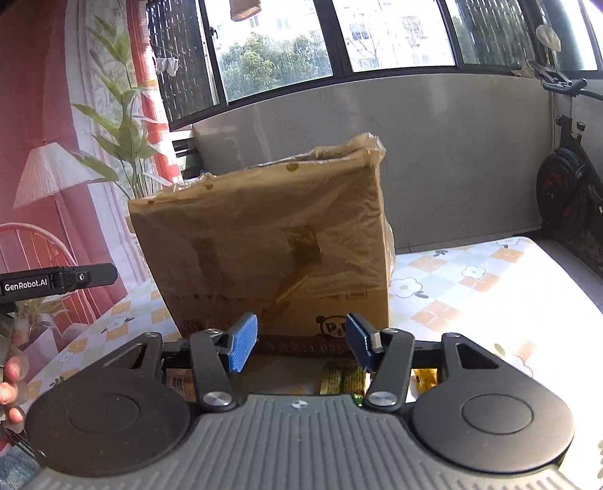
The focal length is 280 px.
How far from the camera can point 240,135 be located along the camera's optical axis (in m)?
1.46

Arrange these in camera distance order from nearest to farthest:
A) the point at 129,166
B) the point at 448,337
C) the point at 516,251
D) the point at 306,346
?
the point at 448,337 < the point at 306,346 < the point at 516,251 < the point at 129,166

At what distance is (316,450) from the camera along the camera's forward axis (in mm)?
42

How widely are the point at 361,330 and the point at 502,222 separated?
71.71 inches

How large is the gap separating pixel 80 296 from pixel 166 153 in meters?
0.54

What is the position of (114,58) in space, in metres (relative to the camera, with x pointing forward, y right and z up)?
(0.568, -0.563, 0.581)

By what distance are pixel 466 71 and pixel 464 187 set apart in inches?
28.09

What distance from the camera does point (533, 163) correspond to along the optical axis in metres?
1.22

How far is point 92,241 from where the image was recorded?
562mm

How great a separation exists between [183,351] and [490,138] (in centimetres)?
174.5

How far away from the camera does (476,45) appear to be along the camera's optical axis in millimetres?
1128

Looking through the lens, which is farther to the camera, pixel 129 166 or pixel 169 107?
pixel 169 107

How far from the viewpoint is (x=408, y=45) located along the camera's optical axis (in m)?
1.24

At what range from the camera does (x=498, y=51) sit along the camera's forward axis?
111.1 centimetres

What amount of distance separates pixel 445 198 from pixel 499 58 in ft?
3.50

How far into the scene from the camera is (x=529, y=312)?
0.27 meters

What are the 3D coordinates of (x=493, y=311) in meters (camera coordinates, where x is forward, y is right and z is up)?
(0.301, 0.256, -0.082)

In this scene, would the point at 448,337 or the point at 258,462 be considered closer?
the point at 258,462

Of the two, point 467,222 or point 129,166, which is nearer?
point 129,166

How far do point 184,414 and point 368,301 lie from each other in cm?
23.7

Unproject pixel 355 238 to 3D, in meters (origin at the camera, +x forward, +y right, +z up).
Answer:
(0.241, 0.049, 0.009)

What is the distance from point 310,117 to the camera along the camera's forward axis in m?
1.38

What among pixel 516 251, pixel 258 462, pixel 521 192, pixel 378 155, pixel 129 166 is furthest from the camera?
pixel 521 192
